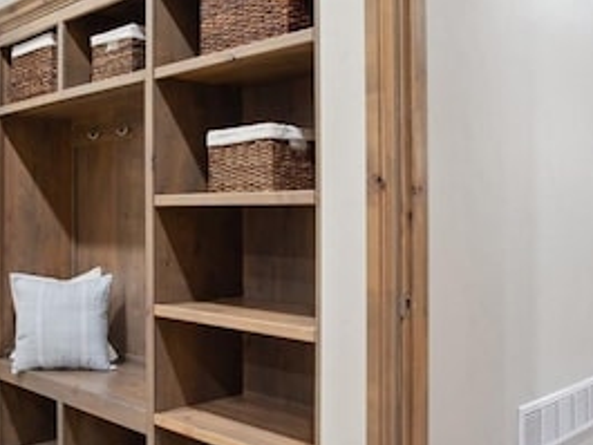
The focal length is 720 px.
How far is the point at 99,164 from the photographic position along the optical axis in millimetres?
3276

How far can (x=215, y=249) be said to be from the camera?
2.61 m

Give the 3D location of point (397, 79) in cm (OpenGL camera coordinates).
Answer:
(22, 32, -171)

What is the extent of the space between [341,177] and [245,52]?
1.87 ft

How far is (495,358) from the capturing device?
228cm

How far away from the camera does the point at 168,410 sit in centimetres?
240

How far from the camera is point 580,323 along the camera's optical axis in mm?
2816

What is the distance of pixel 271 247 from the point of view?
2.62 metres

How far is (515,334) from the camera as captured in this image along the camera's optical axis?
2.39 meters

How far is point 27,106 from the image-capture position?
9.64ft

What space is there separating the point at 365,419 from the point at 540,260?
107 cm

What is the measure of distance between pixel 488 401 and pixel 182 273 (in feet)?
3.37

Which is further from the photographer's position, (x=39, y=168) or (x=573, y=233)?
(x=39, y=168)

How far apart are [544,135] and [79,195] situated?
2.04m

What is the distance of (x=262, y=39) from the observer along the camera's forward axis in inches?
84.4

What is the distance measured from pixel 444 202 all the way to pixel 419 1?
53 cm

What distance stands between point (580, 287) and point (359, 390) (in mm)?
1374

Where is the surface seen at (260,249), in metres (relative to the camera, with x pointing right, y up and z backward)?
(-0.14, -0.10, -2.65)

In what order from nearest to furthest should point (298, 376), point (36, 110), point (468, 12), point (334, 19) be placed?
point (334, 19), point (468, 12), point (298, 376), point (36, 110)

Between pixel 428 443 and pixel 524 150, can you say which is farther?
pixel 524 150

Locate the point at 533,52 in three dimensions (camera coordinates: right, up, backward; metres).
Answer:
(0.74, 0.55, -2.51)

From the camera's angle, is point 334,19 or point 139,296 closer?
point 334,19

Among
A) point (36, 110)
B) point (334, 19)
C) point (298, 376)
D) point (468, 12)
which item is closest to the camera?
point (334, 19)
